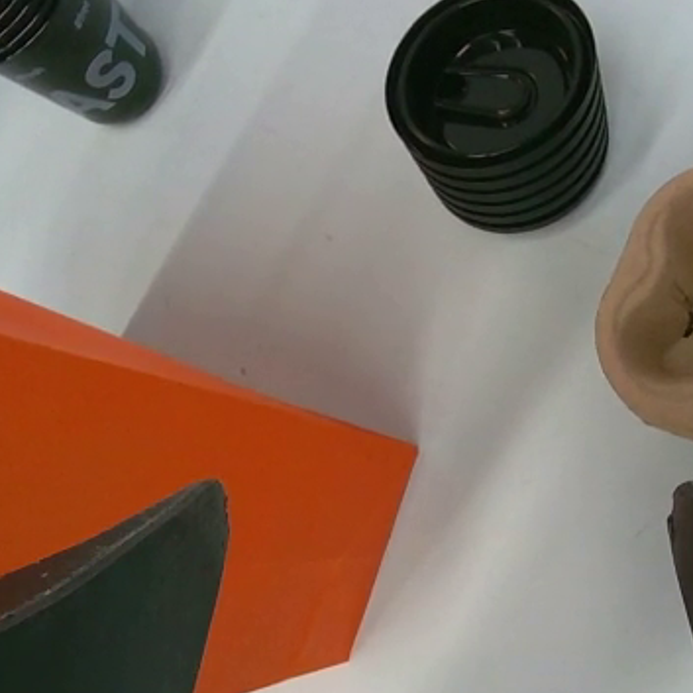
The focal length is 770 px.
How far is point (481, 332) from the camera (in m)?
0.380
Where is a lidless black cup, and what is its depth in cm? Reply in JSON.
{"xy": [8, 2], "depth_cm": 37.4}
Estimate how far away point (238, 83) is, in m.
0.461
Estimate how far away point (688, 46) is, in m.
0.370
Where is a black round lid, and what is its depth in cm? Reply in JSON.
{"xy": [493, 79], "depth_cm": 33.4}
